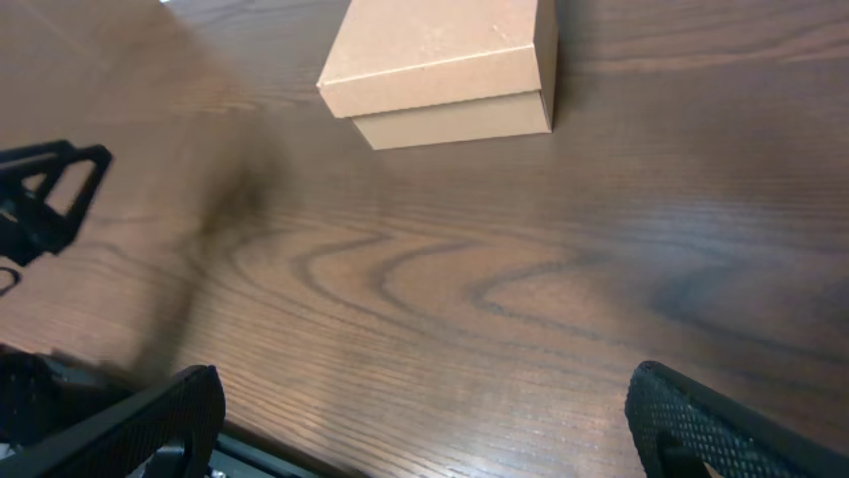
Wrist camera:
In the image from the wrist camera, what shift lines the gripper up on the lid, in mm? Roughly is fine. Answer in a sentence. To center the lid on the tool axis, the gripper moves 9 mm to the right and 63 mm up.
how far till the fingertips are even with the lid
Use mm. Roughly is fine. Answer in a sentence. Only counting the approach direction, the lid is forward of the fingertip plane by 305 mm.
